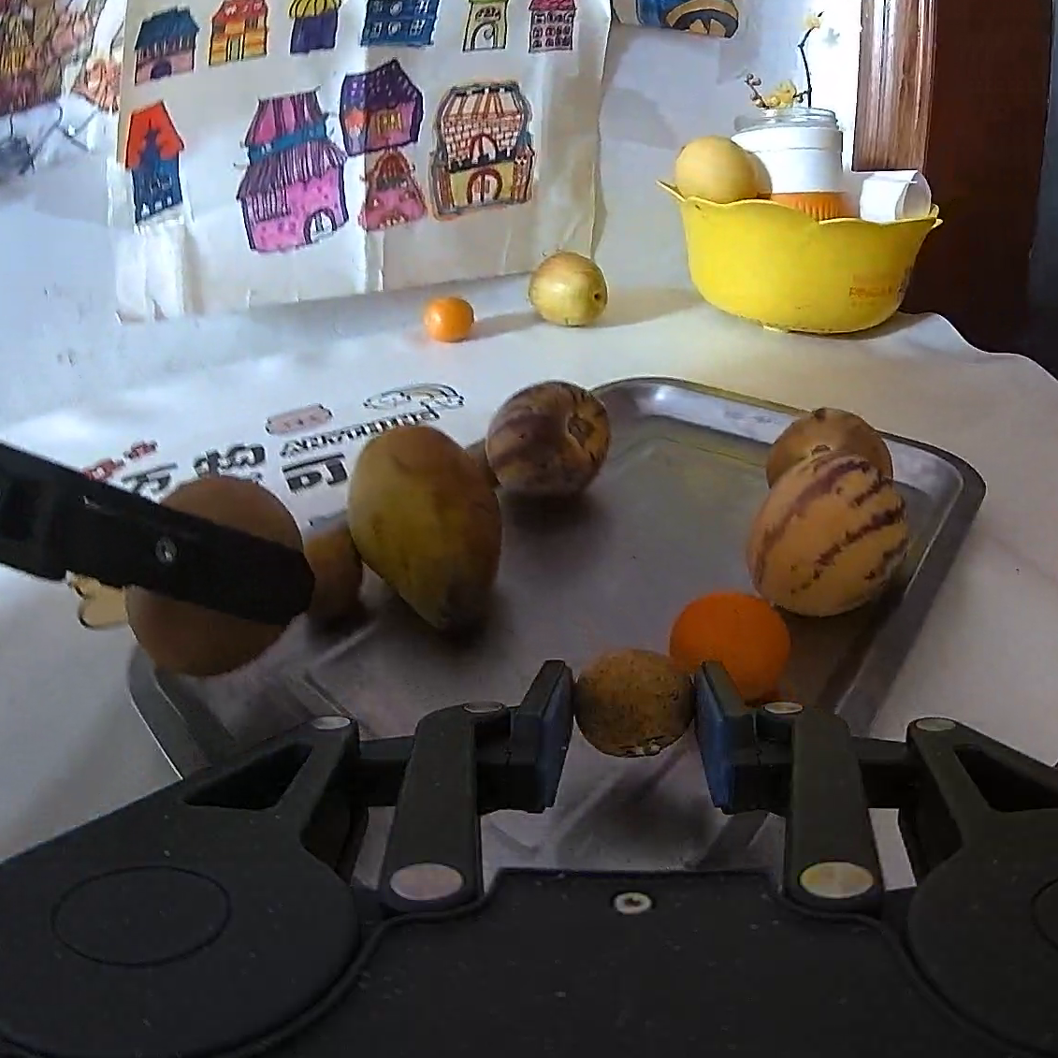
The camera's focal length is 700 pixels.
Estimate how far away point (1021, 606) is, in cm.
22.3
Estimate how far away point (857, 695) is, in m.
0.17
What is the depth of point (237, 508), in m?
0.15
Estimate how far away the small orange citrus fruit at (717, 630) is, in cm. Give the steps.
True size ≈ 3.2 cm
Edges: (682, 611), (784, 666)
Size in the image = √((784 - 682)² + (666 - 611)²) = 116 px
Distance = focal length × true size / size in the image = 700 × 3.2 / 116 = 19.3 cm
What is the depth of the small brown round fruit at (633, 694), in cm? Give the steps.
True size ≈ 2.1 cm
Edges: (633, 649), (633, 756)
Size in the image = 756 - 649 = 107 px
Distance = focal length × true size / size in the image = 700 × 2.1 / 107 = 13.7 cm
